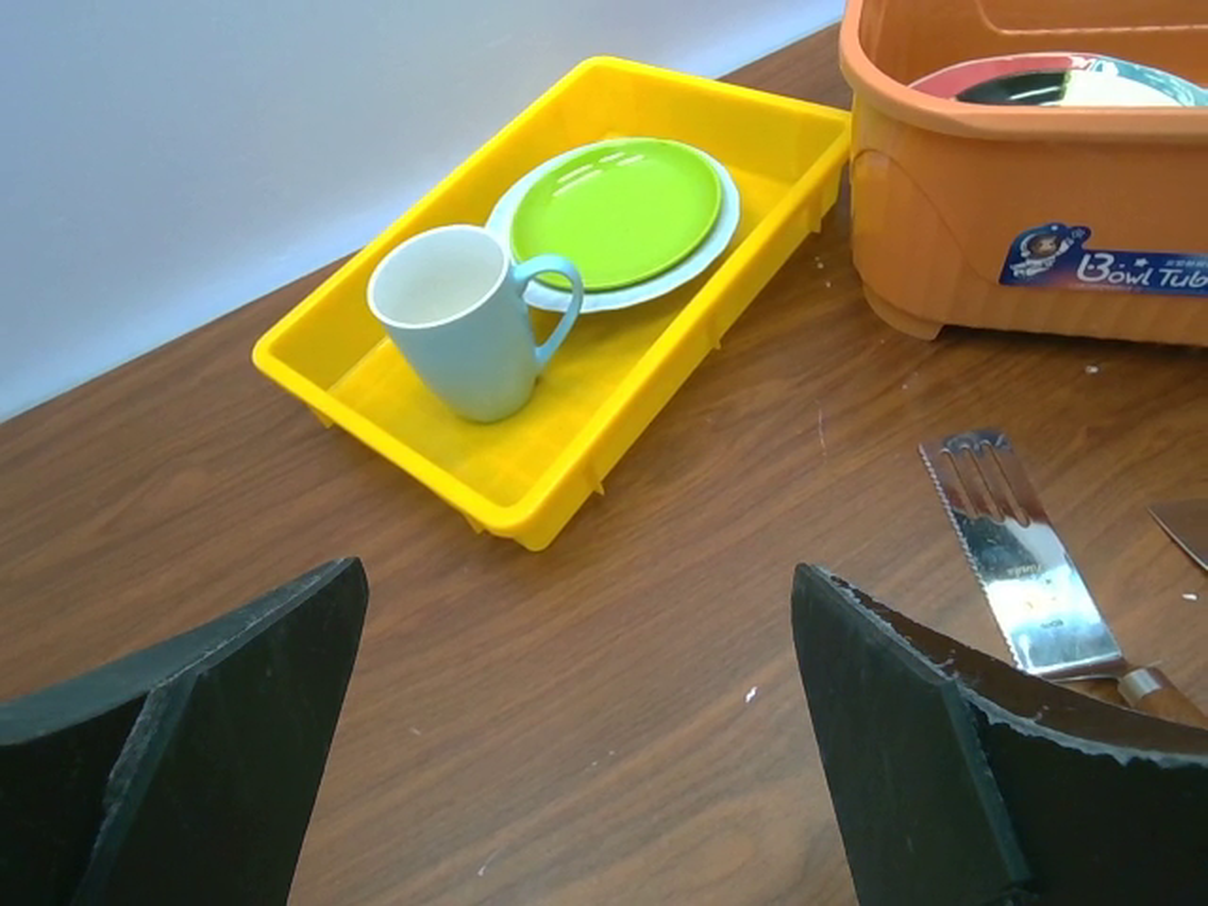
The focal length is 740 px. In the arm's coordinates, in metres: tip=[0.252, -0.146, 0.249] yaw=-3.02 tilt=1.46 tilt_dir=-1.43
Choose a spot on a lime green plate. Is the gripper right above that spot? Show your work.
Lime green plate: at (627, 208)
Where the gripper would land: (697, 803)
Error right in the image ≈ -0.017 m
Error up in the image ≈ 0.374 m
Image right, in the arm's axes = (cos(yaw), sin(yaw)) = (cos(-3.02), sin(-3.02)) = (-0.993, -0.121)
Image up, in the arm's axes = (-sin(yaw), cos(yaw)) = (0.121, -0.993)
Move = error right × image right + error up × image up = -0.017 × (-0.993, -0.121) + 0.374 × (0.121, -0.993) = (0.062, -0.369) m
Target = tip + move = (0.252, -0.146) + (0.062, -0.369) = (0.314, -0.515) m
Distance to move = √(0.062² + (-0.369)²) = 0.374 m
Lined up (within 0.02 m)? 0.374 ≥ 0.02, so no
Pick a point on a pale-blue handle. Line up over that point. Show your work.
Pale-blue handle: at (525, 272)
Where the gripper would land: (697, 803)
Error right in the image ≈ -0.067 m
Error up in the image ≈ 0.258 m
Image right, in the arm's axes = (cos(yaw), sin(yaw)) = (cos(-3.02), sin(-3.02)) = (-0.993, -0.121)
Image up, in the arm's axes = (-sin(yaw), cos(yaw)) = (0.121, -0.993)
Move = error right × image right + error up × image up = -0.067 × (-0.993, -0.121) + 0.258 × (0.121, -0.993) = (0.098, -0.248) m
Target = tip + move = (0.252, -0.146) + (0.098, -0.248) = (0.350, -0.394) m
Distance to move = √(0.098² + (-0.248)²) = 0.267 m
Lined up already (within 0.02 m)? 0.267 ≥ 0.02, so no
